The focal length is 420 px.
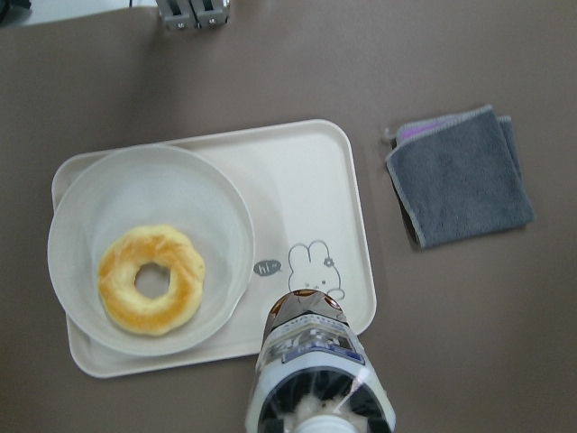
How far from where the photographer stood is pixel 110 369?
0.418 metres

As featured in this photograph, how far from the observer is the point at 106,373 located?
41.7 centimetres

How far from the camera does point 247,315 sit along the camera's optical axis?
1.394 ft

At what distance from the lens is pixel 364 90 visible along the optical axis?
44.5 cm

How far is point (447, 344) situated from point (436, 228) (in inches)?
4.67

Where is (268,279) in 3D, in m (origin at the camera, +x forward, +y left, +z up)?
(0.428, 0.022, -0.066)

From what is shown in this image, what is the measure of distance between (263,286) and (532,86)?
0.358 meters

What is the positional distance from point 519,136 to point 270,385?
0.388 m

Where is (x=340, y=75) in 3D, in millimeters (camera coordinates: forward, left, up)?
(446, -54, 149)

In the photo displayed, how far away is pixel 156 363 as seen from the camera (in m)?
0.418

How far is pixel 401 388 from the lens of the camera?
1.384 feet

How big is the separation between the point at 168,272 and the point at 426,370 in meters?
0.280

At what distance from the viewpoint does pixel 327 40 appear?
0.448 m

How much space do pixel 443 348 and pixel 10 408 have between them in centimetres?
44.2

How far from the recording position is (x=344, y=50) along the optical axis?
448mm

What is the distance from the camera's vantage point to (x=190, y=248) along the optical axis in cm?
40.3

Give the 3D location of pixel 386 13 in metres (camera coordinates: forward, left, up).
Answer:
(0.452, -0.105, 0.218)

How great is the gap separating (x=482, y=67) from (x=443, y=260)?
8.36 inches

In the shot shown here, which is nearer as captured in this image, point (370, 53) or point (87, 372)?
point (87, 372)
